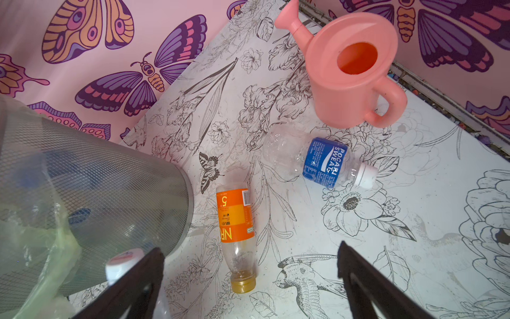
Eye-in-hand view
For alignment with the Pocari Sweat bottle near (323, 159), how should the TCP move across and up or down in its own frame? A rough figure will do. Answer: It's 4 inches to the right and 1 inch down.
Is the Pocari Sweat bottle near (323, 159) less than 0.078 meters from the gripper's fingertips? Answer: No.
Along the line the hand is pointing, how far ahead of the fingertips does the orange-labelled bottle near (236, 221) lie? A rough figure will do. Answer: Approx. 6 inches.
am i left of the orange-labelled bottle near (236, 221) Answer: No.
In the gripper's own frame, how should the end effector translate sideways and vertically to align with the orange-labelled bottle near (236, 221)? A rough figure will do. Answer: Left 1 inch and down 5 inches.
